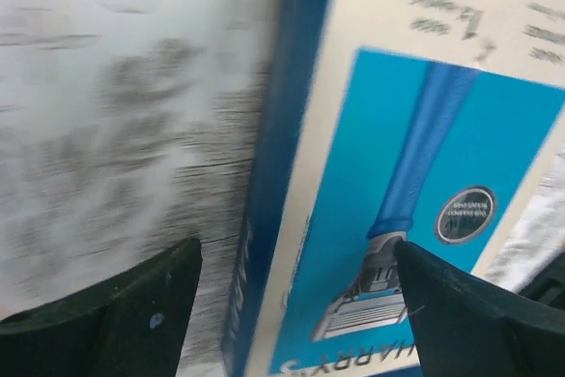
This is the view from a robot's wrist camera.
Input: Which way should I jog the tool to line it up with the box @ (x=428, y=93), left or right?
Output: right
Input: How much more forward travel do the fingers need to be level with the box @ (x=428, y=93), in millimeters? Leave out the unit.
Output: 16
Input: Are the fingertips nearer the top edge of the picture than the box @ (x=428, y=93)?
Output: no
